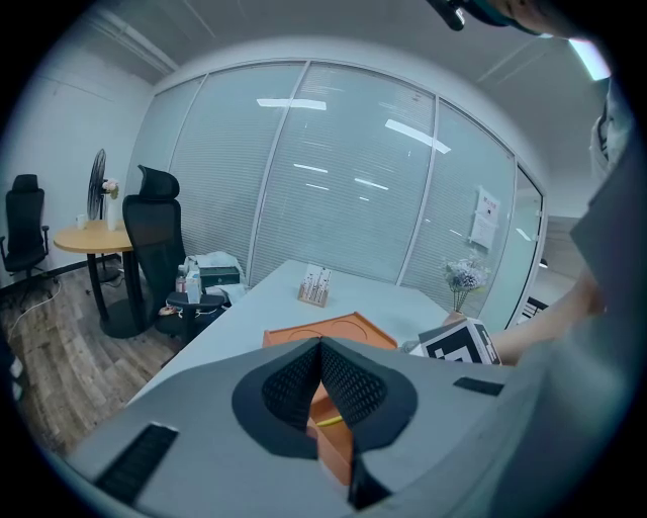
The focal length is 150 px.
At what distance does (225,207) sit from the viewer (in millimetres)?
1009

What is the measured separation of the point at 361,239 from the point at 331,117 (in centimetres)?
89.1

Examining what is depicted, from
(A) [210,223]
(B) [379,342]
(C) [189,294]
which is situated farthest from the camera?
(A) [210,223]

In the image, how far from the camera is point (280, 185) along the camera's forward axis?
0.959 meters

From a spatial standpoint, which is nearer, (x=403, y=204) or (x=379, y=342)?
(x=379, y=342)

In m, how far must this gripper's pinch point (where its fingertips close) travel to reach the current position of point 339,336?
0.217

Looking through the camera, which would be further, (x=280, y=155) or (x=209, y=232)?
(x=209, y=232)

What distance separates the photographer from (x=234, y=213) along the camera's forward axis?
1.017 m

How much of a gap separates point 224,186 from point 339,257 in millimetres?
1008

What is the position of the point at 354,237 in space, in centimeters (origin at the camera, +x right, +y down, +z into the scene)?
(20.5, -13.9, 100.2)

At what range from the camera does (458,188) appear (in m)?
0.890

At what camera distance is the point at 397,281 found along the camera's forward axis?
104.5 centimetres

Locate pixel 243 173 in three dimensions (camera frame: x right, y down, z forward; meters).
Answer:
(-0.585, -0.616, 0.954)

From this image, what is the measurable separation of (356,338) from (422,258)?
979 mm

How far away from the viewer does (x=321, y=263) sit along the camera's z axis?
1048 mm

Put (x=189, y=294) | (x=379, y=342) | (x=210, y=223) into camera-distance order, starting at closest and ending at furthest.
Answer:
(x=379, y=342)
(x=189, y=294)
(x=210, y=223)

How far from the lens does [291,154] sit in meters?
0.913

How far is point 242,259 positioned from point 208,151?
3.126ft

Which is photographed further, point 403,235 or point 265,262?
point 265,262

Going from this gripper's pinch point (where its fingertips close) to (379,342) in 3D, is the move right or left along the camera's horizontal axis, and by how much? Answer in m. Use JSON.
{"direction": "right", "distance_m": 0.114}

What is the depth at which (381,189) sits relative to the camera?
931mm

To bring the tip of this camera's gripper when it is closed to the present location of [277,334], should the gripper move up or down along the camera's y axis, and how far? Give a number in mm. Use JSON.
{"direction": "down", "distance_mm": 85}

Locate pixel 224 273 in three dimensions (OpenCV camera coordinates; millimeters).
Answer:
(-613, 98, 852)

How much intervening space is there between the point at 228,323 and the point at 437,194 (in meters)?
1.361

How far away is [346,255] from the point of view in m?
1.029

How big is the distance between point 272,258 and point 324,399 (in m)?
0.990

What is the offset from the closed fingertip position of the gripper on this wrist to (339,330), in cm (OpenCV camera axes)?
(2.6, 10.6, 20.6)
